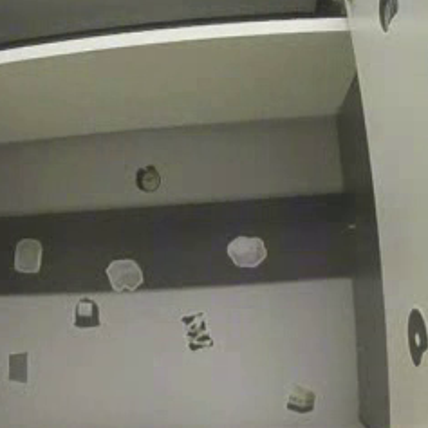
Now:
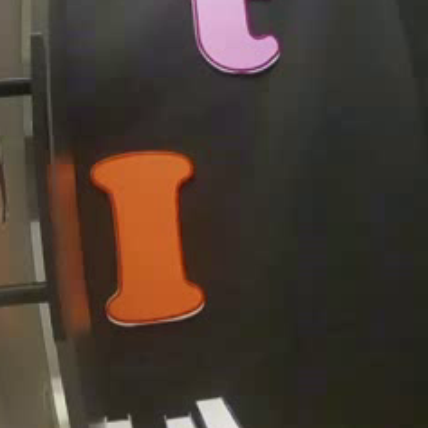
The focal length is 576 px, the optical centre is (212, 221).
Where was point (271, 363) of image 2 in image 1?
out of view
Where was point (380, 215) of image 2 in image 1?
out of view
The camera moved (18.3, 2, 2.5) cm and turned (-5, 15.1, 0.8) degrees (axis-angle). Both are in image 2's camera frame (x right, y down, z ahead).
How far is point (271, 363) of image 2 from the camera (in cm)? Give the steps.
Match in image 1: out of view, so can't triangulate
Depth ≈ 93.0 cm
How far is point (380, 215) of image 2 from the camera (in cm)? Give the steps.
Match in image 1: out of view, so can't triangulate
Depth ≈ 97.7 cm
